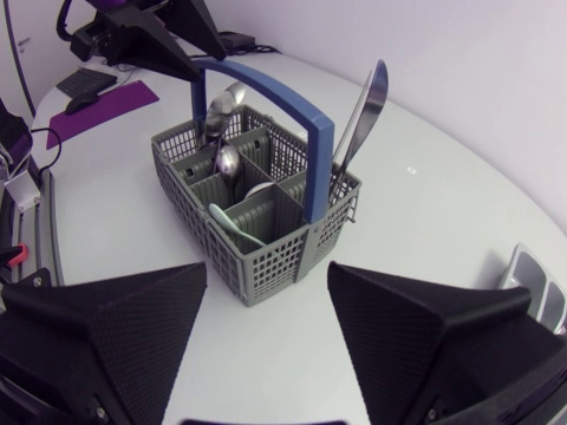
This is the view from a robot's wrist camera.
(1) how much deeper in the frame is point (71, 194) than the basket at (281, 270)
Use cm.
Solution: 12.1 cm.
